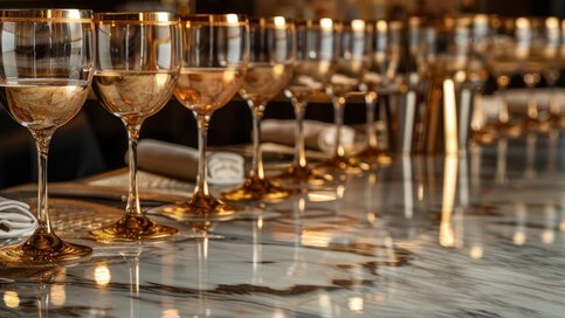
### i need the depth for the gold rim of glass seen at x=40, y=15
The depth is 131.1 cm.

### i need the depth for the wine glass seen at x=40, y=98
The depth is 131.9 cm.

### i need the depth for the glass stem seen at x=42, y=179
The depth is 133.9 cm.

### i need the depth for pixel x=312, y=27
The depth is 178.1 cm.

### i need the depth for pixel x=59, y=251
The depth is 133.5 cm.

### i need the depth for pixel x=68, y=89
The depth is 132.1 cm.

